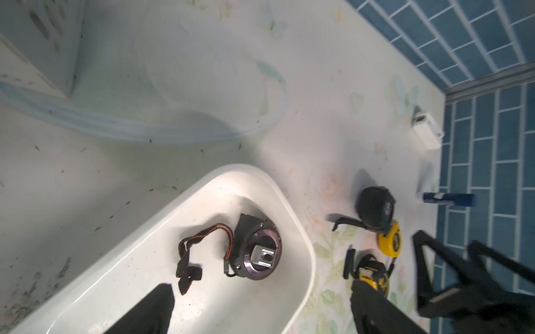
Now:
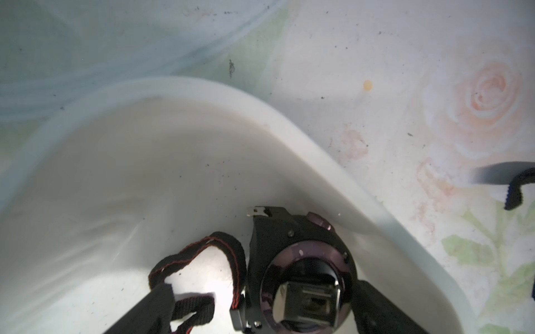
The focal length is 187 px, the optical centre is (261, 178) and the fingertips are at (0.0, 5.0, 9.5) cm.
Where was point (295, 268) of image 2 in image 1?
[261, 239]
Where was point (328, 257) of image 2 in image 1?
[275, 237]
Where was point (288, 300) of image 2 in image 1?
[256, 253]
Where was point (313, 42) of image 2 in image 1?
[274, 145]
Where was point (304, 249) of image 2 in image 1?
[266, 232]
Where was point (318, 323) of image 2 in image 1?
[267, 265]
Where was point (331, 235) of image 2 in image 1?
[275, 229]
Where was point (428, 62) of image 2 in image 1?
[313, 166]
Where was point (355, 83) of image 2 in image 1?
[287, 167]
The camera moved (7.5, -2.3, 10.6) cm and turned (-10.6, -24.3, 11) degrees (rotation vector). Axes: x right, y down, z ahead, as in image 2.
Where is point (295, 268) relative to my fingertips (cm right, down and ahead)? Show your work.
Same point in image 1: (261, 239)
Lens distortion: small
With the camera's turn undone = (261, 239) rotated by (10.6, 24.3, -11) degrees = (353, 197)
Shift in y = 197 - 268 = -71 px
Pixels from centre = 197 - 178 = 19 px
Depth = (focal length × move down - pixels from centre × move ahead) / shift = (187 × (-2.3) - 19 × 10.6) / (-71) = (-430.1 - 201.4) / (-71) = -631.5 / (-71) = 8.9 cm
Right of the camera ≈ 1.6 cm
Down from the camera ≈ 4.0 cm
Offset = (right, down, depth) - fingertips = (1.6, 4.0, 8.9) - (0.0, 5.0, 9.5) = (1.6, -1.0, -0.6) cm
Between the fingers? maybe
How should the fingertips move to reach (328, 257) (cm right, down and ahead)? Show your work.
Same point in image 1: (275, 237)
Lens distortion: small
With the camera's turn undone = (275, 237) rotated by (10.6, 24.3, -11) degrees = (370, 194)
Shift in y = 194 - 257 = -63 px
Pixels from centre = 194 - 178 = 16 px
Depth = (focal length × move down - pixels from centre × move ahead) / shift = (187 × (-2.3) - 16 × 10.6) / (-63) = (-430.1 - 169.6) / (-63) = -599.7 / (-63) = 9.5 cm
Right of the camera ≈ 3.4 cm
Down from the camera ≈ 3.8 cm
Offset = (right, down, depth) - fingertips = (3.4, 3.8, 9.5) - (0.0, 5.0, 9.5) = (3.4, -1.2, 0.0) cm
Between the fingers? maybe
